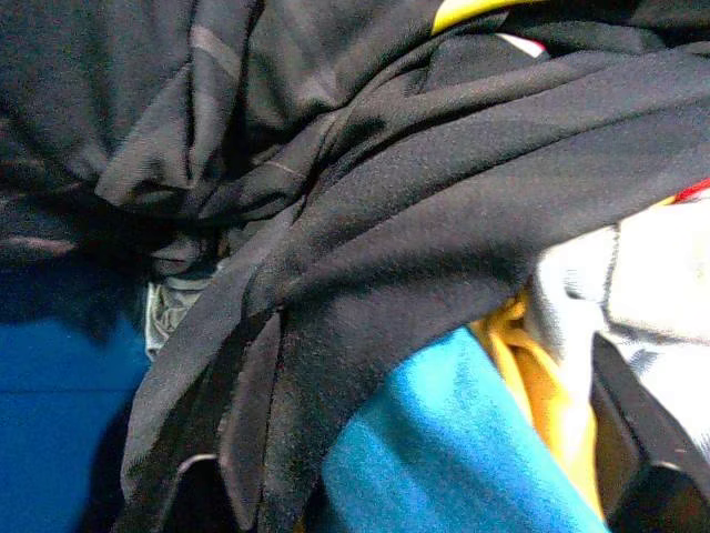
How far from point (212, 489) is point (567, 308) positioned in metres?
0.067

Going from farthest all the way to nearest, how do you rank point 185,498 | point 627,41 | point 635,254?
1. point 627,41
2. point 635,254
3. point 185,498

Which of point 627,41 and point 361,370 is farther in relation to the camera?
point 627,41

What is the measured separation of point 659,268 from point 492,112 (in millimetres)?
46

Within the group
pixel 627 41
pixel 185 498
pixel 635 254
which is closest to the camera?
pixel 185 498

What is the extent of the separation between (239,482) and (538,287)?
0.200 ft

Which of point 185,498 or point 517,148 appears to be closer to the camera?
point 185,498

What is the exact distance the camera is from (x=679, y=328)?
8.7 cm

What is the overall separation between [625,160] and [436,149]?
0.037 meters

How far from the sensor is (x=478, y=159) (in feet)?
0.302

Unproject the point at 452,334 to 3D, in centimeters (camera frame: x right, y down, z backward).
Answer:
(1.9, 1.5, -8.7)

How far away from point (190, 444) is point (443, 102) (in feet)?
0.282

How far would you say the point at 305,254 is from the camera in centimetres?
10.8

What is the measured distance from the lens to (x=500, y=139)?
0.092 meters

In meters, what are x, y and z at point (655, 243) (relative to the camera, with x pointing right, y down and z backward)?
(0.060, -0.003, -0.089)

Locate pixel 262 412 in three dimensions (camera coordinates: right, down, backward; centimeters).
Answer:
(-1.7, 2.9, -8.5)

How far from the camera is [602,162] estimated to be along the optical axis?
8.7cm

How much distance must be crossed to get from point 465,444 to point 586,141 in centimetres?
6.4

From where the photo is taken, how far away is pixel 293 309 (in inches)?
3.99

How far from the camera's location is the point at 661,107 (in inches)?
3.65

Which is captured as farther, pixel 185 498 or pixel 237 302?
pixel 237 302

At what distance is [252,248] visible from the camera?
0.446 feet

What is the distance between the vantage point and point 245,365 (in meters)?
0.083
